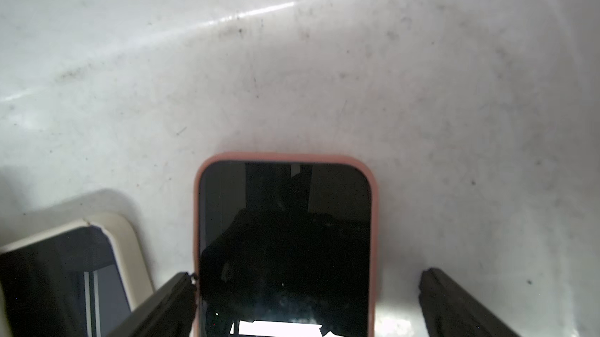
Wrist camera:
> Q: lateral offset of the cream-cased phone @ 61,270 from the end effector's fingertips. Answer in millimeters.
left 112mm
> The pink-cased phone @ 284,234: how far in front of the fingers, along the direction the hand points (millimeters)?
8mm
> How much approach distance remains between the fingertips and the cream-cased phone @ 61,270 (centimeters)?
1.0cm
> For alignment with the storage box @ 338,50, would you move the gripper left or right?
right
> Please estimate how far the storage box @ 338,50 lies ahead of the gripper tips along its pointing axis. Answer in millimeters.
37mm
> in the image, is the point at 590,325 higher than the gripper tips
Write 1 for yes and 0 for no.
0
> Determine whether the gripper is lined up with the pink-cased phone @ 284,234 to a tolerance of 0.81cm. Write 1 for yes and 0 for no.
0
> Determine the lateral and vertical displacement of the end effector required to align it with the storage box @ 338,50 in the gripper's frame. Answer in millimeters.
right 12mm; up 78mm
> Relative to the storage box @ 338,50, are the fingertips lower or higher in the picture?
lower
